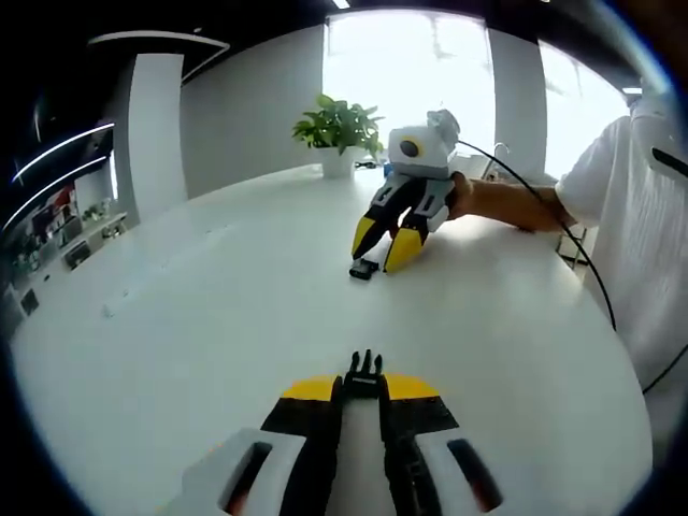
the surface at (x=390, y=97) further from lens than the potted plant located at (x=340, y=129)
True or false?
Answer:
True
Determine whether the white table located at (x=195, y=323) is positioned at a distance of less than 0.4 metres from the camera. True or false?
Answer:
True
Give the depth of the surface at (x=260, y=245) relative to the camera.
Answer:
0.305 metres
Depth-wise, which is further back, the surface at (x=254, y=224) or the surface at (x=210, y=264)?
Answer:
The surface at (x=254, y=224)
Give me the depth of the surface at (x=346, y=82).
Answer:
1.711 metres
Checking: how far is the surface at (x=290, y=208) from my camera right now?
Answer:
0.475 metres
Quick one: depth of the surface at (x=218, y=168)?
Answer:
2.410 metres
